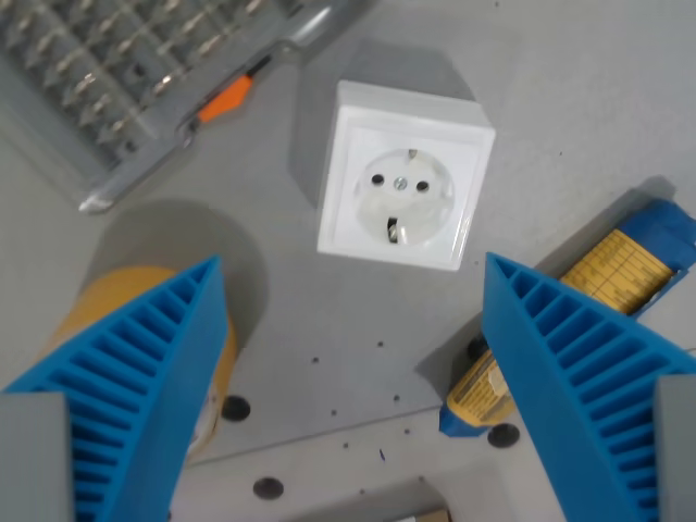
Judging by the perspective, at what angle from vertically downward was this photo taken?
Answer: 26°
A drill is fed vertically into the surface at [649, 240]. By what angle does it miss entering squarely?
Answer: 51°
